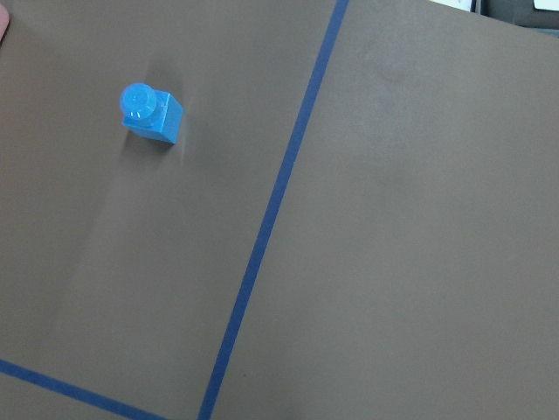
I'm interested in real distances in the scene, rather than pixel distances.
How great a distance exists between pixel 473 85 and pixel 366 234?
156 mm

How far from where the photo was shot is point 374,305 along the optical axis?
1.074ft

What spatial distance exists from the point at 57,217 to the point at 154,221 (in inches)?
3.24

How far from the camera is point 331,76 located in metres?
0.344

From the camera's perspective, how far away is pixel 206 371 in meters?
0.326

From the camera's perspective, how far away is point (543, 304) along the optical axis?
32.4 cm

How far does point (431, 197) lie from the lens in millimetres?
334

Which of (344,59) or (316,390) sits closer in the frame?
(316,390)

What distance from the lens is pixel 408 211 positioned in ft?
1.093

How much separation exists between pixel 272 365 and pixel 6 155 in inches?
11.27

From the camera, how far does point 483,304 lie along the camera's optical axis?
1.068ft

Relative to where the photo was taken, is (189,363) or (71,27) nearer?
(189,363)

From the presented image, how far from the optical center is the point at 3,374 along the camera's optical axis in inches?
12.94

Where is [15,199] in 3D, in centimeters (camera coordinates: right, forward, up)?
(-22.5, 34.1, 0.7)

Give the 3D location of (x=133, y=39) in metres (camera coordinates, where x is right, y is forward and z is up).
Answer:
(-0.128, 0.351, 0.147)

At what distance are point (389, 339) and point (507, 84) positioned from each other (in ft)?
0.768

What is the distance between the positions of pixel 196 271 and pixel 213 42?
0.197 meters

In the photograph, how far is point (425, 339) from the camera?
32.4cm

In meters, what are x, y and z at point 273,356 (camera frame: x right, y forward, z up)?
(-0.005, 0.326, -0.119)

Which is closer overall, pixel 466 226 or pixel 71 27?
pixel 466 226

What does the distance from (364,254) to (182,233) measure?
152mm
